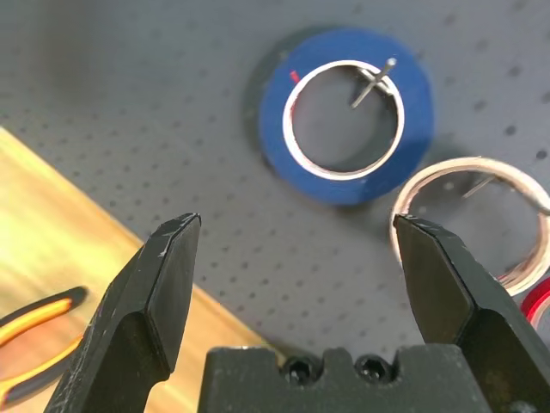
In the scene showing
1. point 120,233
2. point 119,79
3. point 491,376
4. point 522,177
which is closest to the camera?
point 491,376

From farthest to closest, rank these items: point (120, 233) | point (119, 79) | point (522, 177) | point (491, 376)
point (120, 233) > point (119, 79) > point (522, 177) > point (491, 376)

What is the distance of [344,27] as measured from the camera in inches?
8.88

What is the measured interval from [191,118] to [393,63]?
0.163 m

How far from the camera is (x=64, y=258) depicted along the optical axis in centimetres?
29.9

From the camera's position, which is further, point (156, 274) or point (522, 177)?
point (522, 177)

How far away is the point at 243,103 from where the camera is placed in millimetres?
268

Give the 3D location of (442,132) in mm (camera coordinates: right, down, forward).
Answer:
(115, -49, 230)

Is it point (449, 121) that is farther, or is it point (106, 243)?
point (106, 243)

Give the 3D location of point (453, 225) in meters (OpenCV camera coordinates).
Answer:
(0.133, 0.016, 0.250)

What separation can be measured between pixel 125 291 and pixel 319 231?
22.0cm

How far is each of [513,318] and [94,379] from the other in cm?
8.5

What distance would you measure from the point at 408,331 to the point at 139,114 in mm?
304

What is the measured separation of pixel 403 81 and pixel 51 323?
1.000 ft

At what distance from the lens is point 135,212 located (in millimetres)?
348

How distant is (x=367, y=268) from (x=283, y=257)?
74mm

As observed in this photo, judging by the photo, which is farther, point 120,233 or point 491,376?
point 120,233

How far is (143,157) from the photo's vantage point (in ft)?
1.049

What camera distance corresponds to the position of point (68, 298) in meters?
0.268

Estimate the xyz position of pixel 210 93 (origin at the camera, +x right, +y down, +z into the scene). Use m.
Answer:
(-0.048, -0.089, 0.274)

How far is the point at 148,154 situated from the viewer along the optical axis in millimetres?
317

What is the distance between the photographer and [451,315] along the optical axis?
86mm

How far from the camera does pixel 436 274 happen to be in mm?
96
